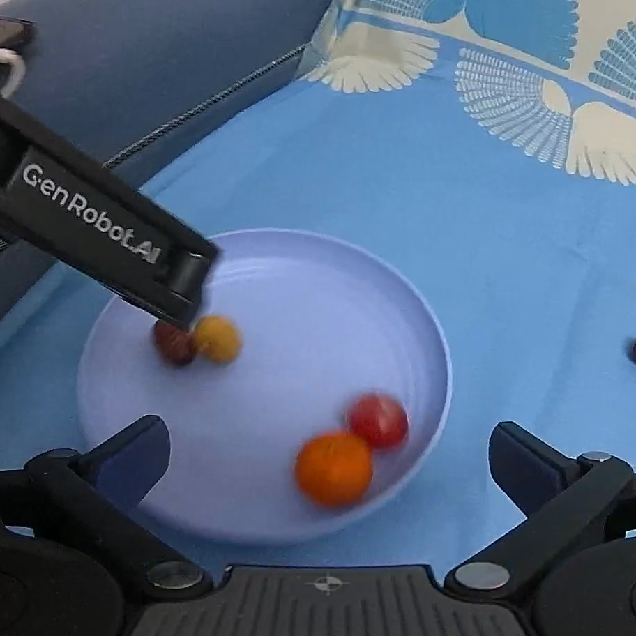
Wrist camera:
> If you cut the photo vertically between the orange at pixel (335, 469) and the dark red date, would the dark red date be on the right-hand piece?
A. yes
B. no
B.
> If a robot that mixes up left and right were told to grab the one on the right in this view, which of the dark red date or the orange at pixel (335, 469) would it grab?
A. the dark red date
B. the orange
A.
> Sliding the red fruit at pixel (378, 420) away from the yellow fruit at pixel (217, 338)? Push it right or left, as the camera sees it?
A. right
B. left
A.
> A crop window starts centred on the image; to move it farther from the yellow fruit at pixel (217, 338), should it slide right or left?
A. left
B. right
B.
